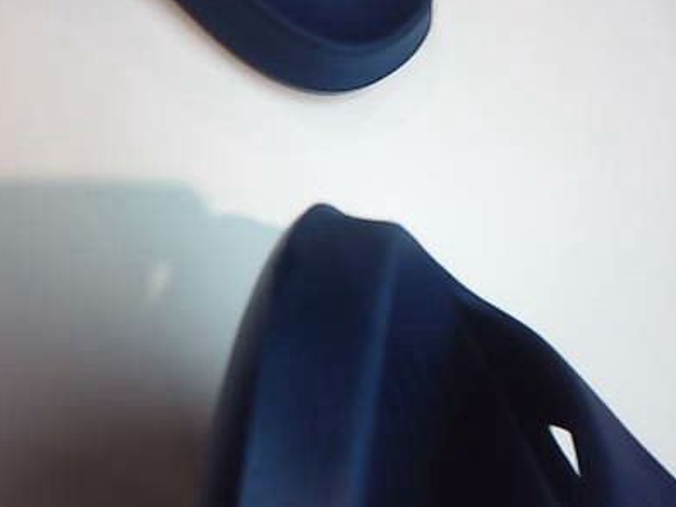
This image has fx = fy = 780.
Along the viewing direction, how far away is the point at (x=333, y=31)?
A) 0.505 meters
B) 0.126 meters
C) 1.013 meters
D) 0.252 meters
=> D) 0.252 meters
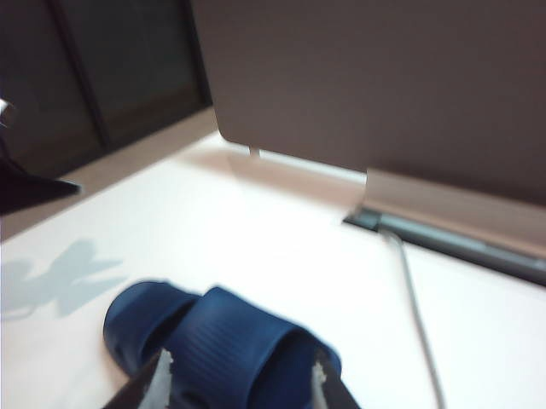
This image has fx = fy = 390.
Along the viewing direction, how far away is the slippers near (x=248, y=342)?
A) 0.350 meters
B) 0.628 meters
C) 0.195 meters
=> A) 0.350 meters
